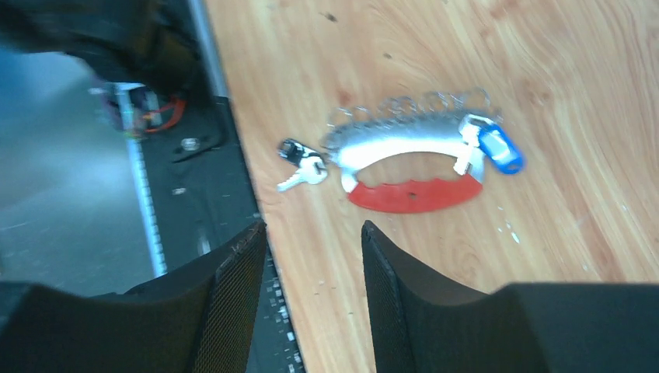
answer left or right: which way must the blue tag move to be horizontally centred in the image? Answer: left
From the camera's view, is my hand to the left of the red grip? Answer: yes
Suppose the gripper extends 0.18 m forward. Do the fingertips end up beyond the point level with the red grip? Answer: yes
